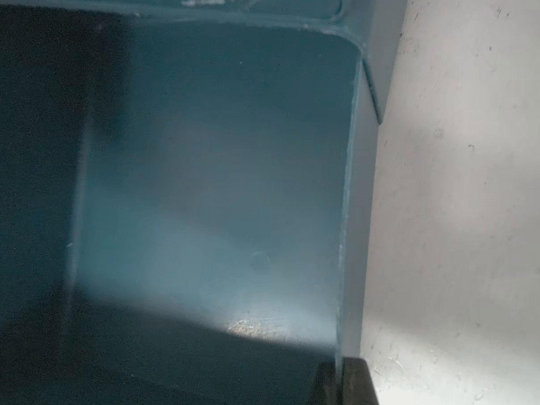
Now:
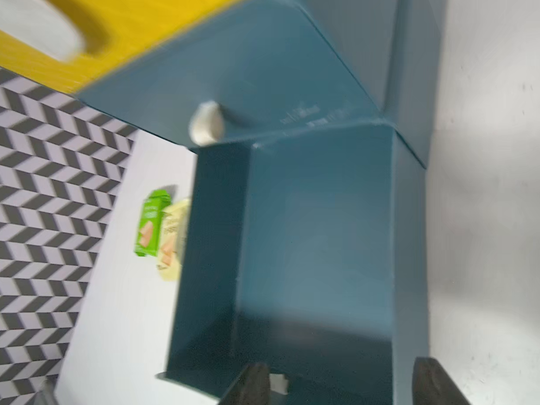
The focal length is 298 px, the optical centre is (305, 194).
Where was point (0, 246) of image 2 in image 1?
out of view
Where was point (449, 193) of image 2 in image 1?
[384, 143]
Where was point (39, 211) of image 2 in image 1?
out of view
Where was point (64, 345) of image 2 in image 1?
out of view
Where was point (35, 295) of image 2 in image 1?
out of view
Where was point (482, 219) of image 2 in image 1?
[416, 185]
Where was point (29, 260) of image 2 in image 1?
out of view
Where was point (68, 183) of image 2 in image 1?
out of view
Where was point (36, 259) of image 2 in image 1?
out of view
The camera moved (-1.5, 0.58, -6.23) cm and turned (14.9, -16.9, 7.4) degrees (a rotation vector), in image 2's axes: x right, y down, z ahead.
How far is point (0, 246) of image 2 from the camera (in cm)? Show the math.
Match in image 1: out of view, so can't triangulate
Depth by eye ≈ 45.5 cm
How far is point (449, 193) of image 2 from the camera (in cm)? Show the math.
Match in image 1: (384, 143)
Lens distortion: small
Without the rotation = (384, 143) rotated by (-14.9, 16.9, -7.4) degrees = (484, 203)
Parallax in x = 484 − 449 = 35 px
Pixels from centre = 484 − 305 = 179 px
Depth = (focal length × move right − pixels from centre × move ahead) / parallax = (298 × (-1.5) − 179 × (-6.23)) / 35 = (-447 − (-1115.17)) / 35 = 668.17 / 35 = 19.1 cm
